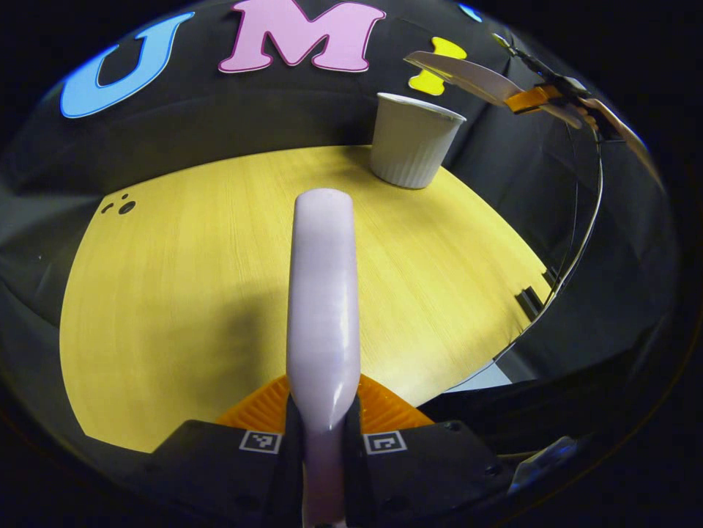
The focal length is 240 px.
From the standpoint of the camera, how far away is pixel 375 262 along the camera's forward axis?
0.373 m

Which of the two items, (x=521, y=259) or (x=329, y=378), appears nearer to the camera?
(x=329, y=378)

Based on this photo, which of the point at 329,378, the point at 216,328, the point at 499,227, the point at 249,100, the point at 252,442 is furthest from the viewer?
the point at 499,227

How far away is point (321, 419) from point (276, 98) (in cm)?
63.7

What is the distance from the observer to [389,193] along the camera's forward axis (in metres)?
0.518

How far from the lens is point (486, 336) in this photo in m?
0.322

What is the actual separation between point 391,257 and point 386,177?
0.896ft

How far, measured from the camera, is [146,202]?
371 millimetres

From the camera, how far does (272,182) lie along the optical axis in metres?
0.470

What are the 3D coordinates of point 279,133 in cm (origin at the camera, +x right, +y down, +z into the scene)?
(-17.6, -39.5, 50.8)

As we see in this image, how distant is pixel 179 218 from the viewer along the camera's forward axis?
360 millimetres

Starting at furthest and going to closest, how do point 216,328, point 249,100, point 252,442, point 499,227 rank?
point 499,227
point 249,100
point 216,328
point 252,442

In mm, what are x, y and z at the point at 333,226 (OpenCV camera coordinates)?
(-11, -26, 140)

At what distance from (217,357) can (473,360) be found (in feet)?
1.175

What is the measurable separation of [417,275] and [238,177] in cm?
45.7

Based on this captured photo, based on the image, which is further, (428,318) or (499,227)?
(499,227)

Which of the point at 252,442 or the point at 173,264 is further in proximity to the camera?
the point at 173,264

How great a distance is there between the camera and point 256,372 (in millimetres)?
236

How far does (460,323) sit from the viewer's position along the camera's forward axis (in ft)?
1.079

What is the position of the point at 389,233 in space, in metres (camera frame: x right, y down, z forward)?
(0.071, -0.063, 0.423)

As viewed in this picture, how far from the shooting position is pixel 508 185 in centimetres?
63.8

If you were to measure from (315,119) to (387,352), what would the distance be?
622mm

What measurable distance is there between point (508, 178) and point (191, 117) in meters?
0.947
